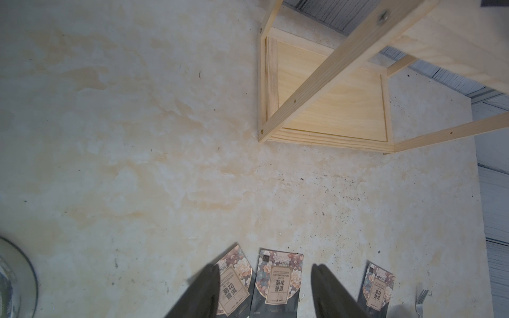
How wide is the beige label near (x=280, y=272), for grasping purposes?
1.3 inches
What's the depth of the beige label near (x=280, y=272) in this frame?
10.9 inches
